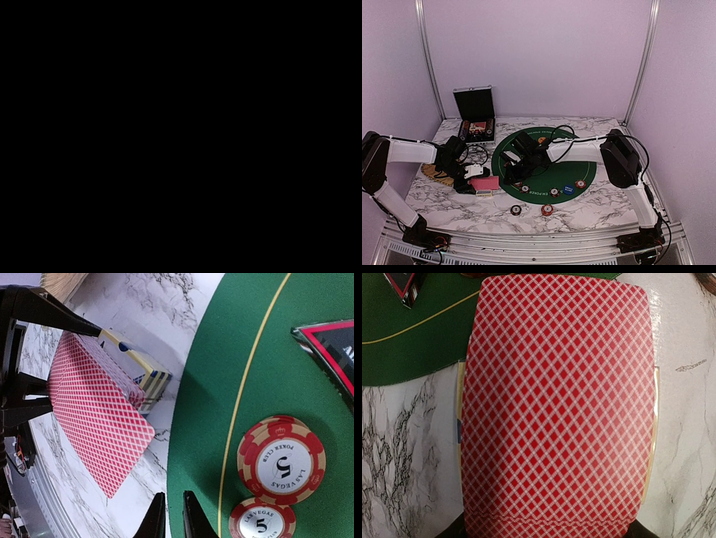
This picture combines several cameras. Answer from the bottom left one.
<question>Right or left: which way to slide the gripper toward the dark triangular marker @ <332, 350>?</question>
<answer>right</answer>
